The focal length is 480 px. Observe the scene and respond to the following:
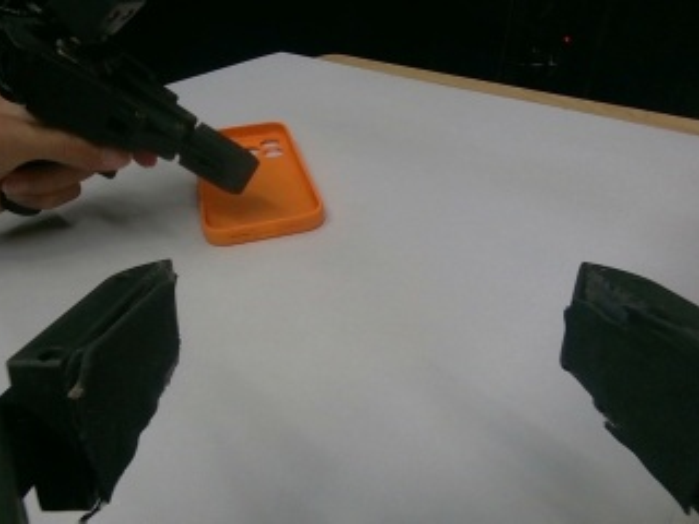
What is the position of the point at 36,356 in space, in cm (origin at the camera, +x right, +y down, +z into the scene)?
(-4.0, 1.2, 5.8)

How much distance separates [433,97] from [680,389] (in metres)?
0.44

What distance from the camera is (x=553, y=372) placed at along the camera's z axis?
0.20 meters

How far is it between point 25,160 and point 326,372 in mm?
194

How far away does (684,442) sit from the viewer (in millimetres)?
71

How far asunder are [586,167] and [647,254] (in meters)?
0.10

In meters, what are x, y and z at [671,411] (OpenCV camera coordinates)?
(0.048, 0.022, 0.073)

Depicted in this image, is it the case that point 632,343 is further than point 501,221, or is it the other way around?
point 501,221

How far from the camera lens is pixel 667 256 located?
0.25 metres

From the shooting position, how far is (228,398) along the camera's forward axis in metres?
0.19

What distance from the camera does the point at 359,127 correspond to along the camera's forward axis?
41.8 centimetres

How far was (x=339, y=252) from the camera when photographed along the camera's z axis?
268 millimetres

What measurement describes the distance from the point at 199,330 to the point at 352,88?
14.62 inches

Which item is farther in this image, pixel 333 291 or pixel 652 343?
pixel 333 291

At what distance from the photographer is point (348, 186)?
33.0 centimetres

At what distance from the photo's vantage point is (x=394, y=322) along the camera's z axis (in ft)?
0.73

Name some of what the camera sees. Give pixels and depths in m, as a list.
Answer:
- orange case [258, 201]: 0.314 m

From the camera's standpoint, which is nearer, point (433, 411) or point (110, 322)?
point (110, 322)
